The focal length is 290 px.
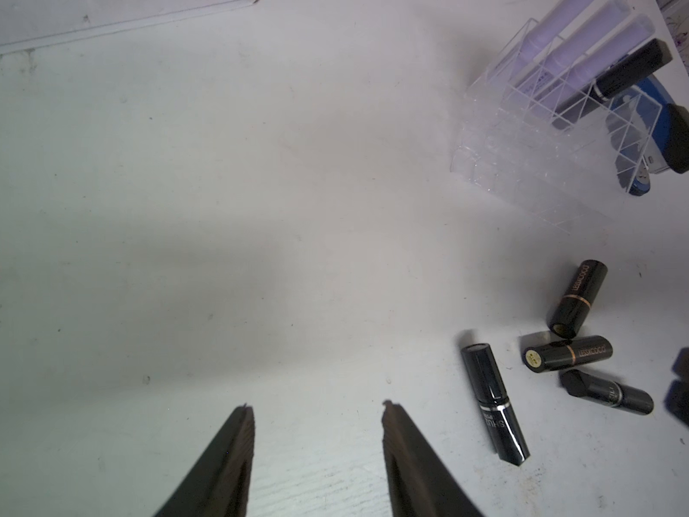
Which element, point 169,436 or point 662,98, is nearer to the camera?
point 169,436

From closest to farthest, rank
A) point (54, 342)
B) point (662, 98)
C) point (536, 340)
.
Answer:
1. point (54, 342)
2. point (536, 340)
3. point (662, 98)

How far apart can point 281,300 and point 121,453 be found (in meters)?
0.115

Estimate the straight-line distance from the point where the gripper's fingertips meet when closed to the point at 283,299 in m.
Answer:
0.108

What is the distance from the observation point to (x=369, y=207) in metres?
0.235

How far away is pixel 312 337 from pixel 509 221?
8.37 inches

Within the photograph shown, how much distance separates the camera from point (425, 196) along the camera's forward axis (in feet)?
0.844

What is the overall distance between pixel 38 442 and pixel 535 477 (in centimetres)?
32.2

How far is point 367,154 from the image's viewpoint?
24.6 centimetres

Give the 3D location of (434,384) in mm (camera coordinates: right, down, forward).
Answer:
(65, 87, 221)

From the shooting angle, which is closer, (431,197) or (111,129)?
(111,129)

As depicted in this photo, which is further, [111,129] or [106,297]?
[111,129]

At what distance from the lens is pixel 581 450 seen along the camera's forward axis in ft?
0.838

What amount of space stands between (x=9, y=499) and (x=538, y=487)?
1.080ft

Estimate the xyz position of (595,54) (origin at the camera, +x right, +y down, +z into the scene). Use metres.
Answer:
(0.193, -0.149, 0.240)

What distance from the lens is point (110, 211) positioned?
0.169 meters

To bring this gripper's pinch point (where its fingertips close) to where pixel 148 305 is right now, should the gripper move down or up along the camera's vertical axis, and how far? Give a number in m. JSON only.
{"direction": "up", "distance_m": 0.023}

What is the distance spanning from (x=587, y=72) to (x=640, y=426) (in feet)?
0.957

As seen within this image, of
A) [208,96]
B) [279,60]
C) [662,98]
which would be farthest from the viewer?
[662,98]

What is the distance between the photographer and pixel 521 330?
0.261 meters

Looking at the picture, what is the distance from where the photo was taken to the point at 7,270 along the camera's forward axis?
0.145 m

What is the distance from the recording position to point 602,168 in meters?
0.354

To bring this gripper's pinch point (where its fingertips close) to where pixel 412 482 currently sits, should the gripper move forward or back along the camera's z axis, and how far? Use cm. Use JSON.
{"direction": "back", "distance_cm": 2.3}

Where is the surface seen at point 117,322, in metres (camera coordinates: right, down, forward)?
(-0.133, 0.035, 0.159)

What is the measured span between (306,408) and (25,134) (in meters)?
0.237

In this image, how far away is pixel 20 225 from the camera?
151 millimetres

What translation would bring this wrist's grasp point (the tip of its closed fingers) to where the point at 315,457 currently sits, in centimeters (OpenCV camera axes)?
(-1.1, 6.7, 8.6)
